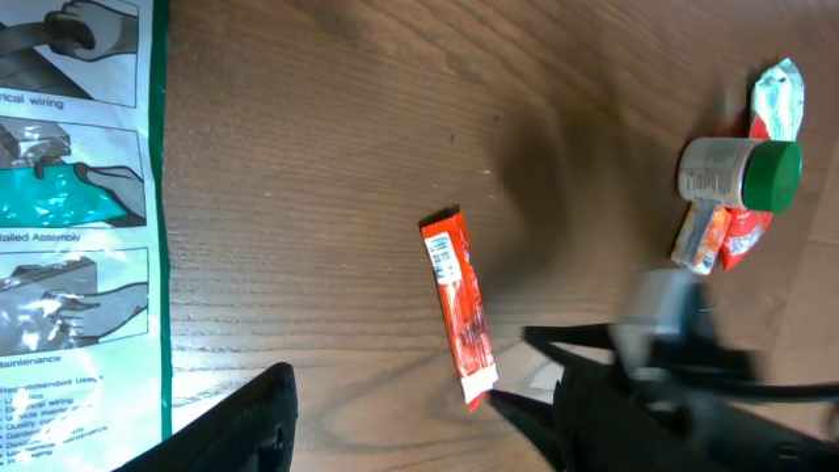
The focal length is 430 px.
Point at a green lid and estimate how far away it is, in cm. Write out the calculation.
Position in the image: (774, 168)
Opposite edges: (768, 210), (776, 141)
Size in the image = sqrt((776 - 768)^2 + (210 - 141)^2) = 69 px
Real size: about 6.1 cm
Depth = focal length * real size / size in the image = 430 * 6.1 / 69 = 38.0 cm
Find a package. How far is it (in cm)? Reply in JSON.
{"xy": [443, 224], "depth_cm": 27.4}
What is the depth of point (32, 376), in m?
0.159
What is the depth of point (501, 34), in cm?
27.0
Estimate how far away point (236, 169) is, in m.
0.199
